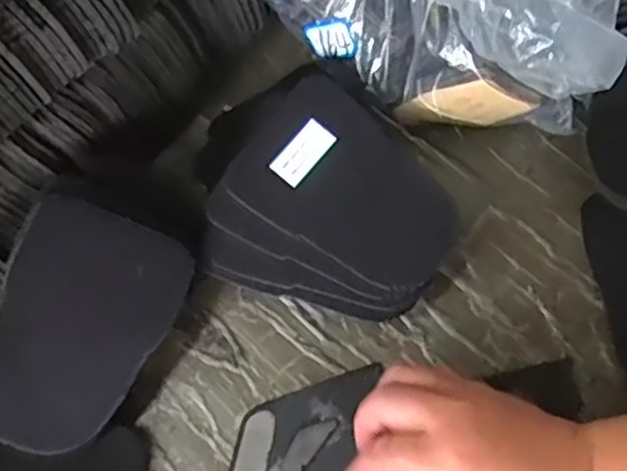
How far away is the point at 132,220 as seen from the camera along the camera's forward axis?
1.434 feet

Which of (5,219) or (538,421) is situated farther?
(5,219)

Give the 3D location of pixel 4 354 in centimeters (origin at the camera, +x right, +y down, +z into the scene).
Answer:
(-17.4, 6.7, 41.9)

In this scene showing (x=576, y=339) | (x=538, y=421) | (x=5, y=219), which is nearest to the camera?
(x=538, y=421)

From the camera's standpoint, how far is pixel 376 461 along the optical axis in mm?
381

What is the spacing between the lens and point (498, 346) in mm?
473

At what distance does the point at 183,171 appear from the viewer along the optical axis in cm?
50.4

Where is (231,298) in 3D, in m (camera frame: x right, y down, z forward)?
(-0.054, 0.041, 0.487)

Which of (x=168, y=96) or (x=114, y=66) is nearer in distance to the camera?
(x=114, y=66)

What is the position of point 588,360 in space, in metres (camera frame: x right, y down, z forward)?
(0.179, 0.081, 0.470)

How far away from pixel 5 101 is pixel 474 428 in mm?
284

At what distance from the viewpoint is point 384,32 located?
1.490ft

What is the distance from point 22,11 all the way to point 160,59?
11.6 cm

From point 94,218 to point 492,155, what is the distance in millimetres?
268

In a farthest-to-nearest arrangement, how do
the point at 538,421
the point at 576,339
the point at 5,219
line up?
the point at 576,339, the point at 5,219, the point at 538,421

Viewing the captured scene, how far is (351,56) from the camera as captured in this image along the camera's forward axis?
1.536ft

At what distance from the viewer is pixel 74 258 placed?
1.393 ft

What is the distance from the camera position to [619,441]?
14.14 inches

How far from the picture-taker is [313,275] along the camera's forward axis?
0.449 m

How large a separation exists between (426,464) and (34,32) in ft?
0.934

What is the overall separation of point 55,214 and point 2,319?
65 mm

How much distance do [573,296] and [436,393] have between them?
0.491 feet

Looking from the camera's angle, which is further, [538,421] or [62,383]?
[62,383]
